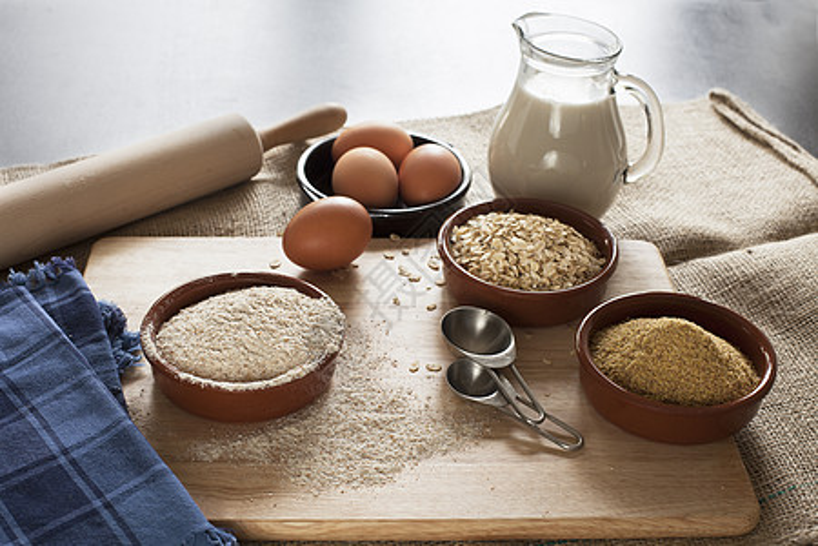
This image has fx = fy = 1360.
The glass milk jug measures 14 cm across.
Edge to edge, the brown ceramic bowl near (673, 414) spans 12 cm.
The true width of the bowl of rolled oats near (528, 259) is 12 cm.
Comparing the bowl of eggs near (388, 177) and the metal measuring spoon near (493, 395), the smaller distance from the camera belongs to the metal measuring spoon.
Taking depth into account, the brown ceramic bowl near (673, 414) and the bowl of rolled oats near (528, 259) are 17 cm apart.
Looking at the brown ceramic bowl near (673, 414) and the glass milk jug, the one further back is the glass milk jug.
